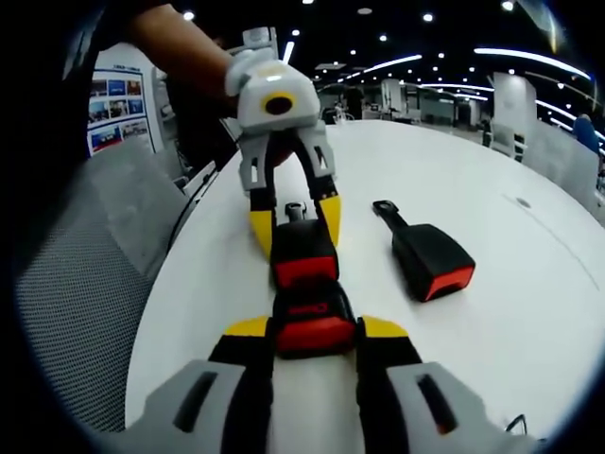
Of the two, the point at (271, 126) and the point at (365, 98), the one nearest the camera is the point at (271, 126).
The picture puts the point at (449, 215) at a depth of 21.2 cm.
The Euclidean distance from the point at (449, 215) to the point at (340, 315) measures 20.8 cm.
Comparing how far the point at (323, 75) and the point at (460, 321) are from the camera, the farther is the point at (323, 75).
